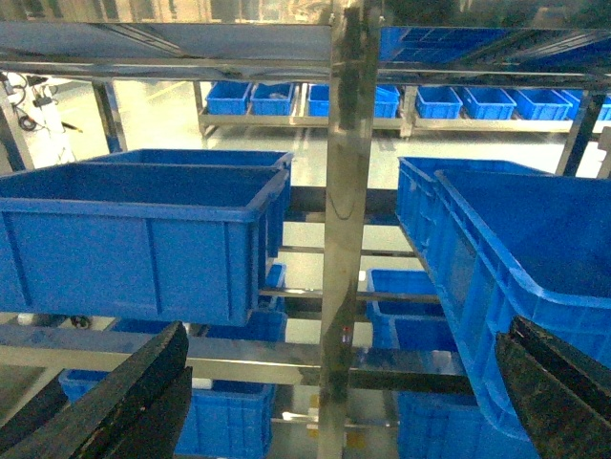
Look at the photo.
Operator: Tell me the distance between the camera and the spot at pixel [100, 284].
Robot: 52.8 cm.
Operator: Guess how far the spot at pixel [237, 415] is from the lens.
Robot: 75.2 cm or so.
Operator: Which is further into the scene, the spot at pixel [484, 365] or the spot at pixel [344, 404]?
Robot: I think the spot at pixel [344, 404].
